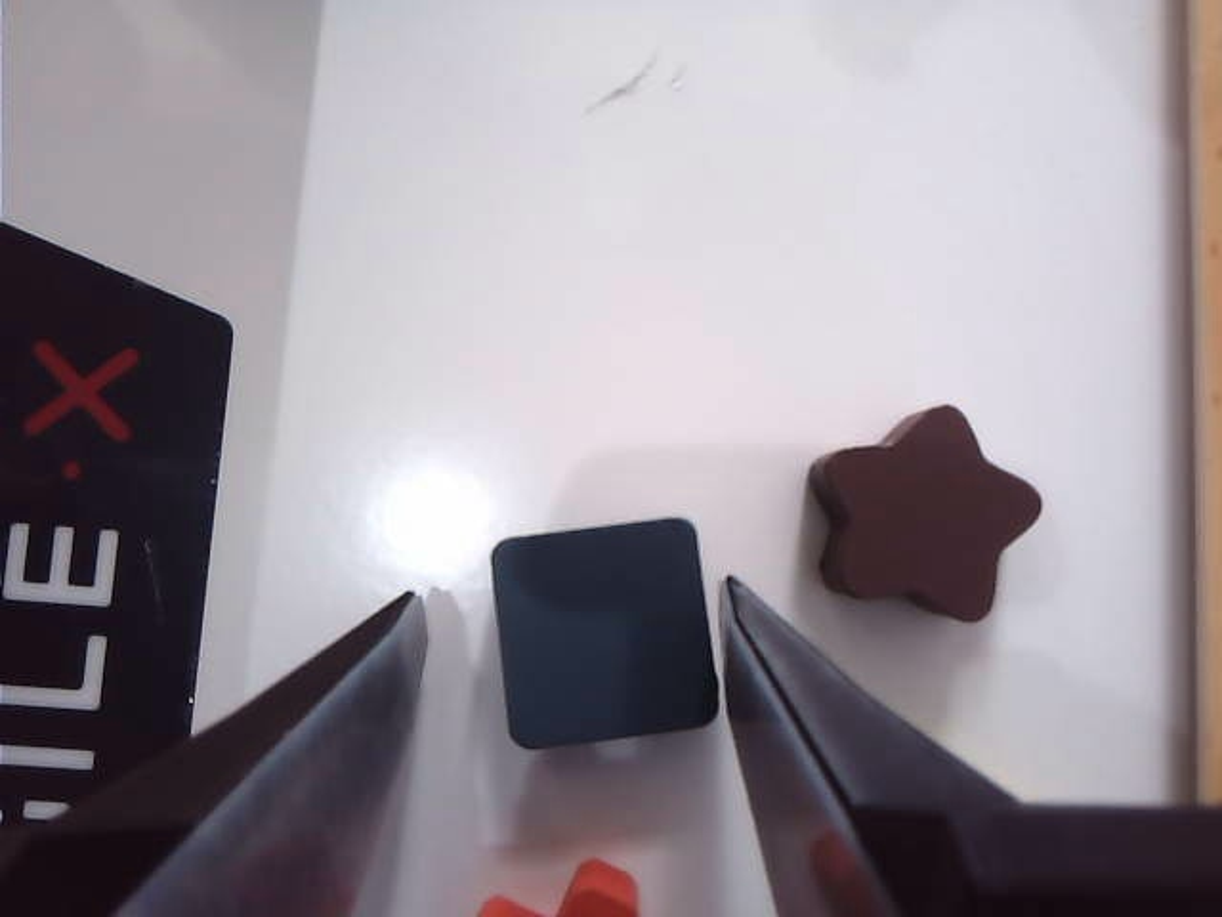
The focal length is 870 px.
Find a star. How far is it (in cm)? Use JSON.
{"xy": [923, 514], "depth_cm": 13.2}
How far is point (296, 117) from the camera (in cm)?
15.1
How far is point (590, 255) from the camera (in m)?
0.147
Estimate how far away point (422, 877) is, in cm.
14.3
